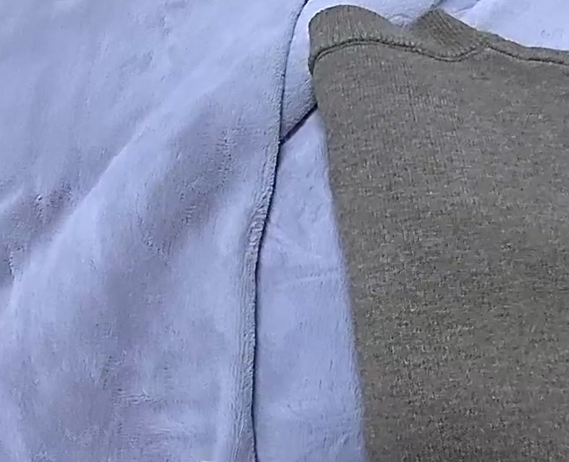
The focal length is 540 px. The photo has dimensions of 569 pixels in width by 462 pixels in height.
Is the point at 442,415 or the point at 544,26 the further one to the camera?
the point at 544,26

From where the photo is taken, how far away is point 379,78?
9.26 inches

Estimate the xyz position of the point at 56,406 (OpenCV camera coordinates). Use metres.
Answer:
(-0.108, 0.073, 0.224)

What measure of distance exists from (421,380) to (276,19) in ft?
0.680

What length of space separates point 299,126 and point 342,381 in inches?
4.95

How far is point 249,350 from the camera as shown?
224 mm

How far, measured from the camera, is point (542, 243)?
191mm

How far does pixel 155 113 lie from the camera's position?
0.269 meters

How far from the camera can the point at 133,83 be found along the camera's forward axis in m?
0.280

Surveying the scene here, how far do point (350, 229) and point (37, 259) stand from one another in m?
0.155

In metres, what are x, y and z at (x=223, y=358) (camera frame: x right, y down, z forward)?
(-0.027, 0.052, 0.222)

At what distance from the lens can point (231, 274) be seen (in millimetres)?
236

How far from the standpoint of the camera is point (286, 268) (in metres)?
0.239

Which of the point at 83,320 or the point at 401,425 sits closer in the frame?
the point at 401,425

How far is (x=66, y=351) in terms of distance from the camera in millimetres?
232

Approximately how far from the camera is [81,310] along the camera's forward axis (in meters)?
0.237

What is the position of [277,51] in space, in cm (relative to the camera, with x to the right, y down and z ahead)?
(-0.7, -9.4, 27.7)

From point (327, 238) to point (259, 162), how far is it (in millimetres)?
49

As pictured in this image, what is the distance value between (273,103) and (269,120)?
10mm

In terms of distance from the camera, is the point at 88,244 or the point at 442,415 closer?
the point at 442,415

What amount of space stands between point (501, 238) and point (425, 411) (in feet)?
0.235
